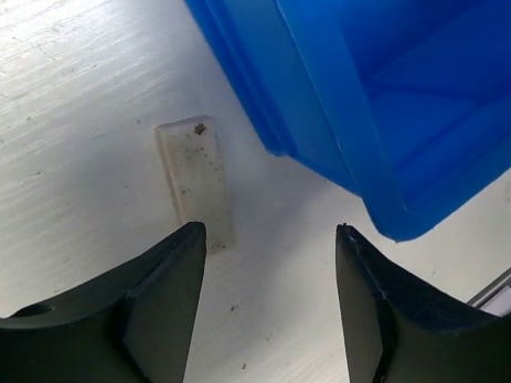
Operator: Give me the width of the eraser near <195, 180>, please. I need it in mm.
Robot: roughly 21 mm
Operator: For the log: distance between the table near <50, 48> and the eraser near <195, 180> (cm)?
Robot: roughly 6.5 cm
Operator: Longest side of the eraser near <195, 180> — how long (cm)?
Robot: roughly 5.5 cm
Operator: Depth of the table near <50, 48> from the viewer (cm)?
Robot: roughly 13.9 cm
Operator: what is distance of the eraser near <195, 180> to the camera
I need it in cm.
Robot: roughly 16.3 cm
